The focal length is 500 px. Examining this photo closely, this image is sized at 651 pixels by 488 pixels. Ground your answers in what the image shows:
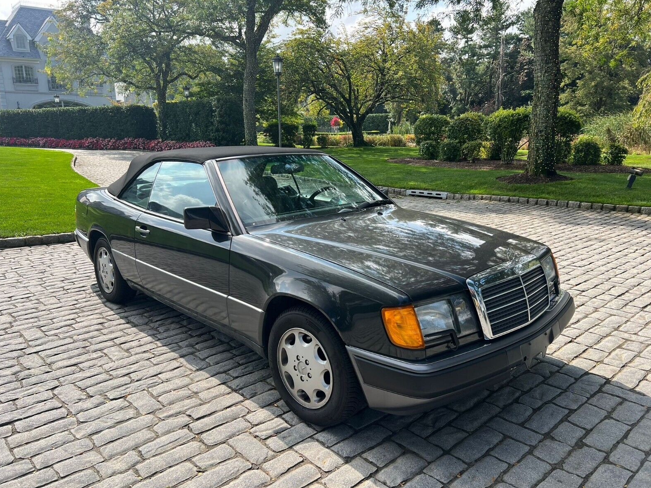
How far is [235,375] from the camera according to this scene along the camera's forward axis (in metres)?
3.90

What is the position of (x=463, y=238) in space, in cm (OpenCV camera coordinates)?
(101, -4, 366)

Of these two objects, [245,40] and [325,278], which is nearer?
[325,278]

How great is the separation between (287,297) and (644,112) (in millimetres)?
22408

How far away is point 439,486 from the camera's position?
8.66 feet

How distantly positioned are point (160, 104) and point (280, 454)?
3352cm

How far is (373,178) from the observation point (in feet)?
53.6

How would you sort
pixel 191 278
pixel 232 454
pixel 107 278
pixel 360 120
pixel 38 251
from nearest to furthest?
pixel 232 454, pixel 191 278, pixel 107 278, pixel 38 251, pixel 360 120

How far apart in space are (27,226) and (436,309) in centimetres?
876

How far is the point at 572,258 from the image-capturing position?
23.2 ft

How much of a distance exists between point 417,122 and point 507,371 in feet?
72.2

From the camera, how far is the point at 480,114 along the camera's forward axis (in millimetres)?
20643

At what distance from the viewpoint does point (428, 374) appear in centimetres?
262

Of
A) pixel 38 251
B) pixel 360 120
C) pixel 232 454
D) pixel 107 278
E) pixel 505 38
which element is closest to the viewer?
pixel 232 454

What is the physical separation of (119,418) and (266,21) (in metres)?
22.7

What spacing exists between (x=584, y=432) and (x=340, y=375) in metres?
1.58

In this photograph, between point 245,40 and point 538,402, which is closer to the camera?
point 538,402

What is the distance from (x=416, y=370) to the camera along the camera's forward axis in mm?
2630

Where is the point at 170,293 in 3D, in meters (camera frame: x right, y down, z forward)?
(-1.36, 0.44, 4.38)

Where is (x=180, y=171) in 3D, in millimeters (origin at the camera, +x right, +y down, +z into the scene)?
(-1298, -648, 4457)

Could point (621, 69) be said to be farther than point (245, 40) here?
Yes

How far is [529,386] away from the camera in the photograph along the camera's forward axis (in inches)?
144

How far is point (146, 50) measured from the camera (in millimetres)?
28845
